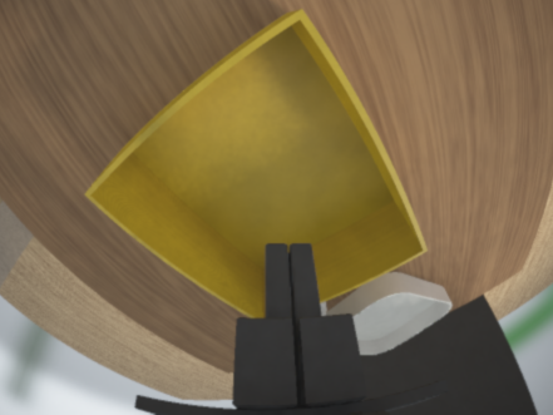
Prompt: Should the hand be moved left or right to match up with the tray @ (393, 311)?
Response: right

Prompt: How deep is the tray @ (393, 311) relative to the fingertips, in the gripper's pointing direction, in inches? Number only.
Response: 4.0

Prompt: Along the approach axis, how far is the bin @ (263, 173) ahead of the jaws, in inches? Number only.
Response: 4.6

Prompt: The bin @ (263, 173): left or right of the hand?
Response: left

